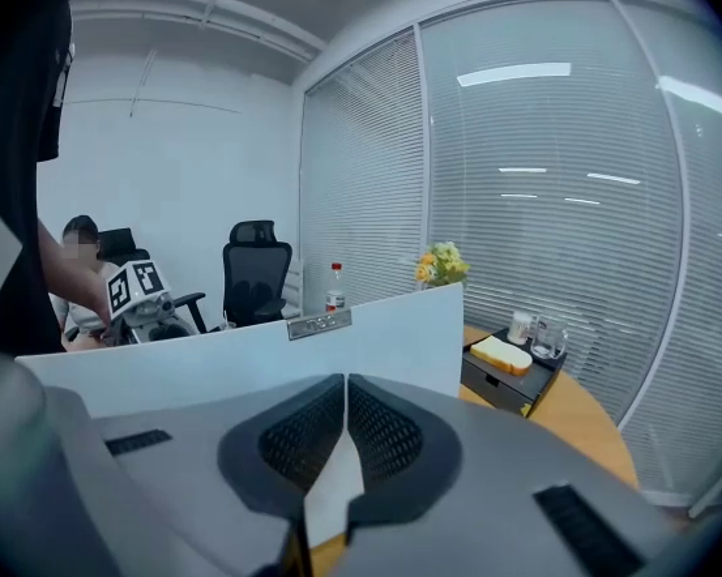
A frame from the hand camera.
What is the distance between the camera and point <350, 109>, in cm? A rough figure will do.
100 cm
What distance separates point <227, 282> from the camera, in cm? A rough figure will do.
118 cm
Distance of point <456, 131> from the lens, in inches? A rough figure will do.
26 in
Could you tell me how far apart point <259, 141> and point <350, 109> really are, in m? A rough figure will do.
0.88 m
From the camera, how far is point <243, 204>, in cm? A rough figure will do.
137 cm
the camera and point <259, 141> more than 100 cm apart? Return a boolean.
true
